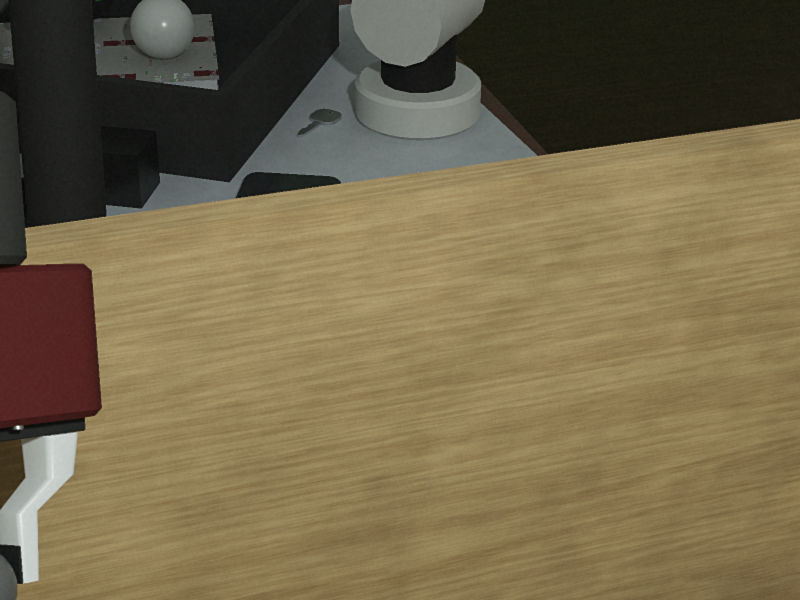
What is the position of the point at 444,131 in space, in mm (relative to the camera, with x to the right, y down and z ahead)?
(38, -143, 1269)

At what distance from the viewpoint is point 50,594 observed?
788mm

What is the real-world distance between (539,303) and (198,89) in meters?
0.476

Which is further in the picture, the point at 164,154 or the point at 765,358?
the point at 164,154

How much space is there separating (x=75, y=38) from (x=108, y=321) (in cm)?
20.1

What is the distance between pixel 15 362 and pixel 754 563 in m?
0.550

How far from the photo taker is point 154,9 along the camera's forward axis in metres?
1.306

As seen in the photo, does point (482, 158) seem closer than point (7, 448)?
No

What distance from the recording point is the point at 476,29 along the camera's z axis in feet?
11.641

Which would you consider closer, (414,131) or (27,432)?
(27,432)

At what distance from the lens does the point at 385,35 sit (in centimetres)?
123.9

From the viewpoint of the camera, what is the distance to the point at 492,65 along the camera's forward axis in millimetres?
3365

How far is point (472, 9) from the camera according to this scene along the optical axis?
126.4 centimetres

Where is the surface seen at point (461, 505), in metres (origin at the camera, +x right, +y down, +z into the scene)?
(0.035, 0.116, 0.849)

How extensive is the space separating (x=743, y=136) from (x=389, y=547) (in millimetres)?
299

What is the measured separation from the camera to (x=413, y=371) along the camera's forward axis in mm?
789

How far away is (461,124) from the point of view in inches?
50.26
